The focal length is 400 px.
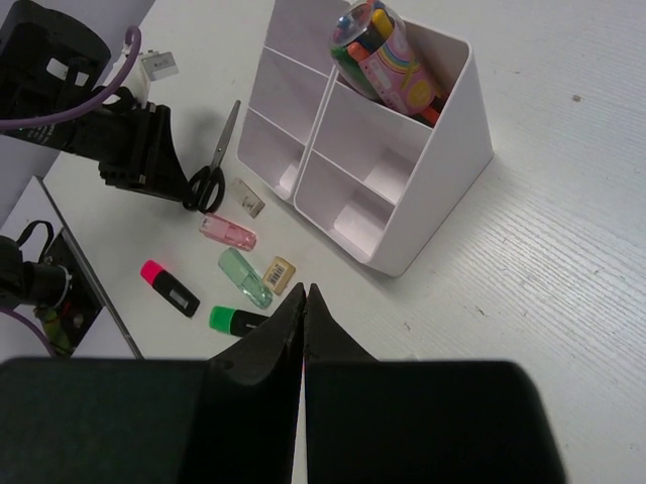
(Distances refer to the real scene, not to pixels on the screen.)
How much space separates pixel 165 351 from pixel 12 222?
53.0cm

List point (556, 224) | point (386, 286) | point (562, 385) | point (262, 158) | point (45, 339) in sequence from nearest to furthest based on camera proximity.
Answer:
point (562, 385) → point (556, 224) → point (386, 286) → point (262, 158) → point (45, 339)

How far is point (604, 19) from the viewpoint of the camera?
32.1cm

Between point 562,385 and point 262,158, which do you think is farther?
point 262,158

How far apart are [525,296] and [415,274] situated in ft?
0.290

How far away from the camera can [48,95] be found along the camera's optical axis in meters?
0.343

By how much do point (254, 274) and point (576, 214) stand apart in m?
0.302

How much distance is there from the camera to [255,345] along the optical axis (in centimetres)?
8.7

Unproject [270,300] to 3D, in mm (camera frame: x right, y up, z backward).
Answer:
(-56, -55, -413)

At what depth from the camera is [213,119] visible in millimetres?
536

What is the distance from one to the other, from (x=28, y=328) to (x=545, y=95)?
781 millimetres

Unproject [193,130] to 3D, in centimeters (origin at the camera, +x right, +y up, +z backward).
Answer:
(-18.2, 16.5, -55.2)

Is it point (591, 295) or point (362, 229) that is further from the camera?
point (362, 229)

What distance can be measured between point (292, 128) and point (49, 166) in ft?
2.042

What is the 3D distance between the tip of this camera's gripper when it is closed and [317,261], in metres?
0.251

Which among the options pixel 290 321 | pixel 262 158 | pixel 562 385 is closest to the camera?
pixel 290 321

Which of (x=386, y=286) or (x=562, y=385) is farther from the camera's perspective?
(x=386, y=286)

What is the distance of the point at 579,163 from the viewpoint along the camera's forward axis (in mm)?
304

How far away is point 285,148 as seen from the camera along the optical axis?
0.424 meters

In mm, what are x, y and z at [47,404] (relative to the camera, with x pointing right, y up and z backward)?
(-22, -12, -31)

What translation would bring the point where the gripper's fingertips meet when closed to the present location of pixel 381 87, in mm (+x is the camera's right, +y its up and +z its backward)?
(44, 123, -110)

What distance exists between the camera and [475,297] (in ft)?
1.044

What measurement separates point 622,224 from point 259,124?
31.4 centimetres

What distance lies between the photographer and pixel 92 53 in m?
0.338

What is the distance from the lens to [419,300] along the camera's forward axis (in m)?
0.339

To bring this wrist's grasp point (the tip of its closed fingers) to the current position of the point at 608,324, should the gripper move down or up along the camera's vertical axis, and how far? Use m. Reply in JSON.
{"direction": "down", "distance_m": 0.036}

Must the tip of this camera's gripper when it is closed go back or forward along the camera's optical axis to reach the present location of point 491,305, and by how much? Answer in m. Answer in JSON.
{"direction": "forward", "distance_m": 0.161}
